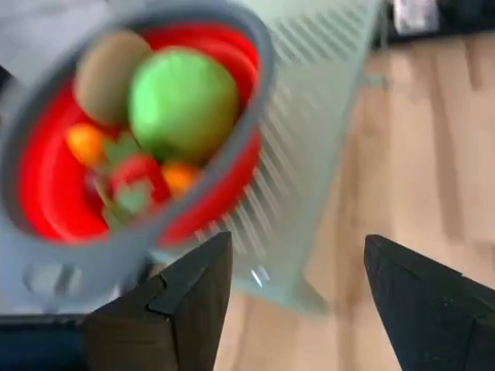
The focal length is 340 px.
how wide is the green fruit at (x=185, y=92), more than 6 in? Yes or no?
No
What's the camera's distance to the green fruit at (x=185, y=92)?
Its depth is about 8.1 in.
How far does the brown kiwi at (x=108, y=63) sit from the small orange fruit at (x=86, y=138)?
Roughly 2.2 in in a straight line.
